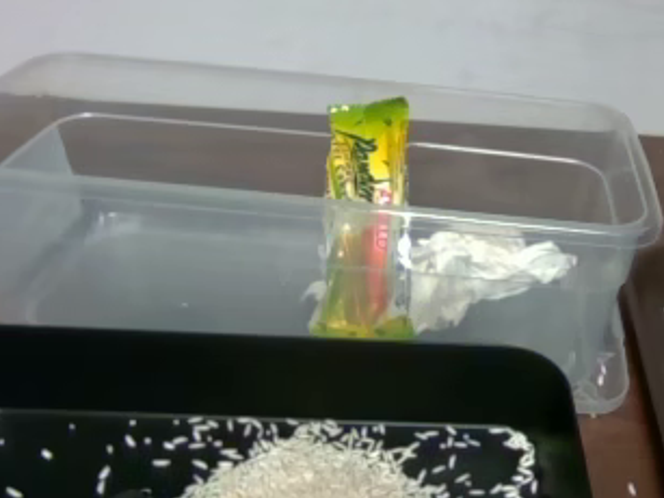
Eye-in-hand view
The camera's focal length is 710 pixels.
the spot at (535, 11) range from camera (centimetres)	54.7
excess range of the spot at (9, 11) relative to the spot at (463, 367) (centimetres)	32.3
the spot at (267, 135) camera range (centimetres)	42.2
